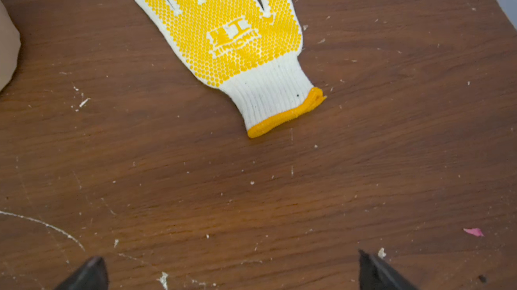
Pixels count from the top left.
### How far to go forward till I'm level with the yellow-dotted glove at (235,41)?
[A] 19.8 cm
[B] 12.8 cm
A

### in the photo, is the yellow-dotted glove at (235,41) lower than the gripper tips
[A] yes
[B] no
B

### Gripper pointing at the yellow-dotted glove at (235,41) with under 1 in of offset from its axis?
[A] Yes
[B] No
B

